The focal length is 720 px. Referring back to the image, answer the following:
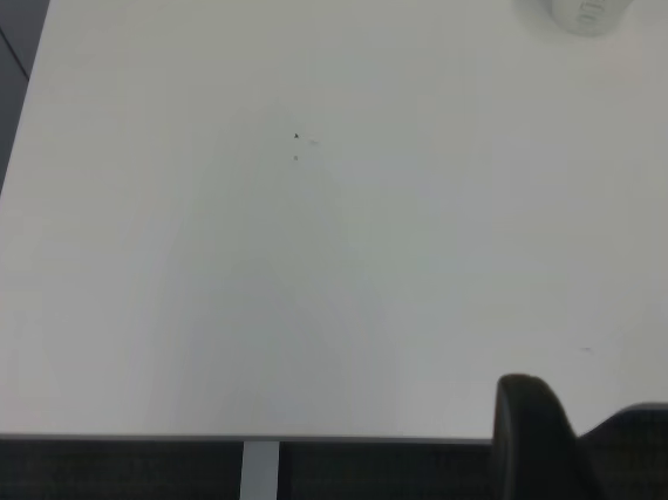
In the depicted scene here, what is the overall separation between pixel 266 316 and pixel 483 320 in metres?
0.150

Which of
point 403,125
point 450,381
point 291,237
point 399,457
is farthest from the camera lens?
point 399,457

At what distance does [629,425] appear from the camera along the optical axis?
1.305 meters

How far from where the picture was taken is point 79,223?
0.531 meters

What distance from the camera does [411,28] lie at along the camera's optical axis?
1.999 feet

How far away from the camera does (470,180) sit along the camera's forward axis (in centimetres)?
54.3

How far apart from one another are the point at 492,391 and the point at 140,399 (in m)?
0.231

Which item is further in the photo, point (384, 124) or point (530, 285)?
point (384, 124)

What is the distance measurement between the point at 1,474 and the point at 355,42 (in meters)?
1.082

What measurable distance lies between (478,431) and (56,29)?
18.40 inches

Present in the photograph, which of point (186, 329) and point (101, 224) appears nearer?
point (186, 329)

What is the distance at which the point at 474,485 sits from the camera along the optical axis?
126.1 centimetres

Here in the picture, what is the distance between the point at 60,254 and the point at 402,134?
0.269 meters

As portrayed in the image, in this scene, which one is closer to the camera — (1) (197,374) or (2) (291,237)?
(1) (197,374)

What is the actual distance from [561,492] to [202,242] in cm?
45.4

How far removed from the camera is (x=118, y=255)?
519 mm

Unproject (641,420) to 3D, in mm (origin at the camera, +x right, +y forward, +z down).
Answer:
(563, 1308, 314)

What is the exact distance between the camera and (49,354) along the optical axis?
487mm

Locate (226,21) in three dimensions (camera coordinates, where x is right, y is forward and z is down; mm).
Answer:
(-90, 615, -193)

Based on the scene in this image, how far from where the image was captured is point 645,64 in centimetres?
59.0

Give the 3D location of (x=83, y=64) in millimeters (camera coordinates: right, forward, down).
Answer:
(-203, 595, -150)

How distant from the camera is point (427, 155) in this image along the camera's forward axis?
0.553m

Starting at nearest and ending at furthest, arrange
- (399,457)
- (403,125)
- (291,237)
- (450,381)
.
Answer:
(450,381), (291,237), (403,125), (399,457)
